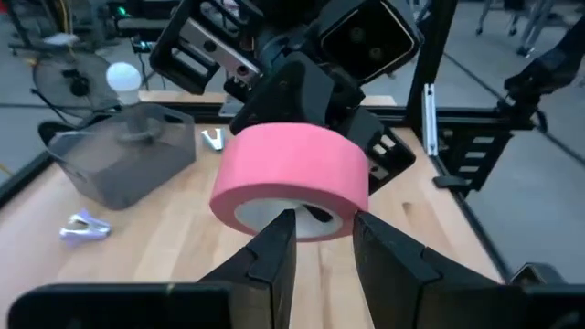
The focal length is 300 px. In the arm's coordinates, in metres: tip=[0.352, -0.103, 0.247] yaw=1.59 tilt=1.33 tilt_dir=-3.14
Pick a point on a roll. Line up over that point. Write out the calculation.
Roll: pixel (293, 167)
Spot straight below the gripper: (322, 219)
Gap right in the image ≈ -0.011 m
Gap up in the image ≈ -0.005 m (measured parallel to the ground, though from here the point appears above the landing spot)
Image right, in the arm's axes = (cos(yaw), sin(yaw)) = (cos(1.59), sin(1.59)) = (-0.019, 1.000)
Image up, in the arm's axes = (-sin(yaw), cos(yaw)) = (-1.000, -0.019)
Move = gap right × image right + gap up × image up = -0.011 × (-0.019, 1.000) + (-0.005) × (-1.000, -0.019) = (0.005, -0.011) m
New position = tip + move = (0.352, -0.103) + (0.005, -0.011) = (0.357, -0.114) m
Length of the move = √(0.005² + (-0.011)²) = 0.012 m
Lined up already (within 0.02 m)? 0.012 < 0.02, so yes
